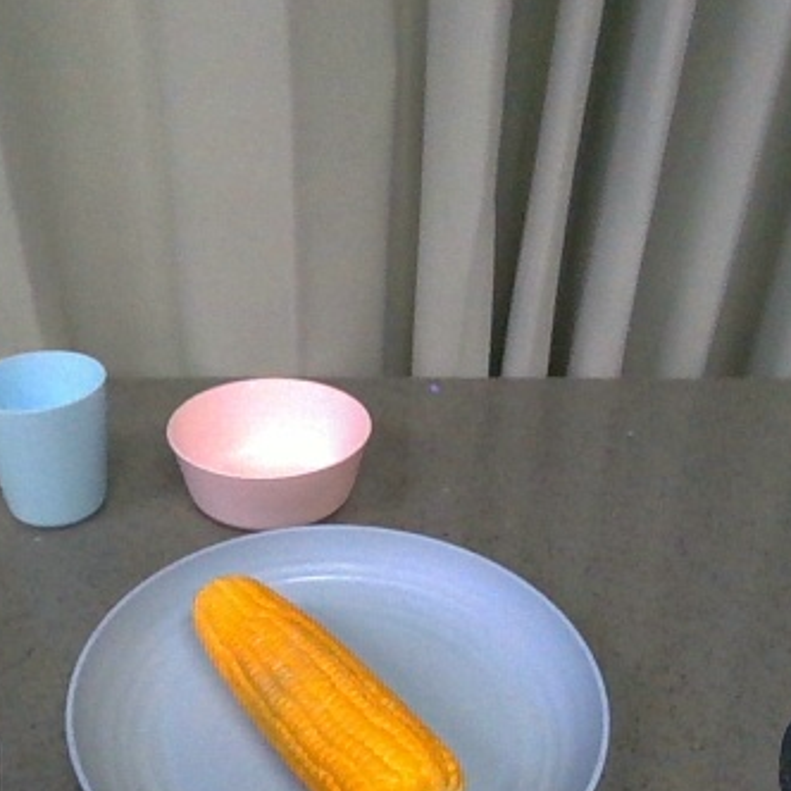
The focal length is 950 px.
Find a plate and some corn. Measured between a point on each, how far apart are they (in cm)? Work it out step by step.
Plate: at (522, 661), depth ≈ 43.9 cm
Corn: at (329, 711), depth ≈ 36.5 cm
Offset in the image plane ≈ 9.1 cm
Depth offset = 43.9 - 36.5 = 7.4 cm
Total distance = sqrt(offset in the image plane^2 + depth offset^2) = sqrt(9.1^2 + 7.4^2) = 11.7 cm
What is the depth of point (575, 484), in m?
0.598
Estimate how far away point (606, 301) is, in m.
0.696
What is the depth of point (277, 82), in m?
0.605
